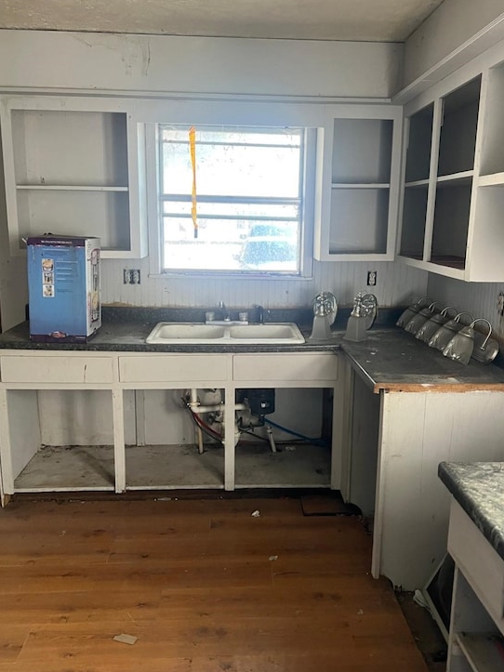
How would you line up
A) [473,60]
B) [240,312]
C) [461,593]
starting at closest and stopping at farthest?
[461,593]
[473,60]
[240,312]

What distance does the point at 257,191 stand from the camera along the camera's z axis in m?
3.35

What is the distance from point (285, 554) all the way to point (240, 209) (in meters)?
1.96

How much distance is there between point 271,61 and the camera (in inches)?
114

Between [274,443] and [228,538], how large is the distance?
94 cm

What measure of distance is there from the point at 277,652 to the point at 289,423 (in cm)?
172

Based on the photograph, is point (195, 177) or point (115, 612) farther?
point (195, 177)

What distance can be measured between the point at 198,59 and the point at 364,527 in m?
2.54

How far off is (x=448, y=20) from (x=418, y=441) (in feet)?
5.73

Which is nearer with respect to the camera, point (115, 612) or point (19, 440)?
point (115, 612)

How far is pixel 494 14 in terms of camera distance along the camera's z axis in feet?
6.10

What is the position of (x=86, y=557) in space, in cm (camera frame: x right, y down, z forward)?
(-75, 100, 255)

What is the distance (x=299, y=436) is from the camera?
357cm

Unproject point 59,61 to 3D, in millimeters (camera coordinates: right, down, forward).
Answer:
(-989, -1407, 2882)

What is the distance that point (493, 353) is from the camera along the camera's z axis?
2432 mm

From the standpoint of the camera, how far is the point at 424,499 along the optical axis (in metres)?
2.24

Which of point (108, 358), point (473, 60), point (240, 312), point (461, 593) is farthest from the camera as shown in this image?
point (240, 312)

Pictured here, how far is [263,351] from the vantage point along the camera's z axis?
2.89m

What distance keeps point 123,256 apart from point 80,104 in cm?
82

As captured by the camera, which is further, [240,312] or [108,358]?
[240,312]

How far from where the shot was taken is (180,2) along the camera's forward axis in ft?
8.00

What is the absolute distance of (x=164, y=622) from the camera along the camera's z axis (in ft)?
7.00

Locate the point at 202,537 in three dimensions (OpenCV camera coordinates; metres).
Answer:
(-0.24, 0.97, 2.69)
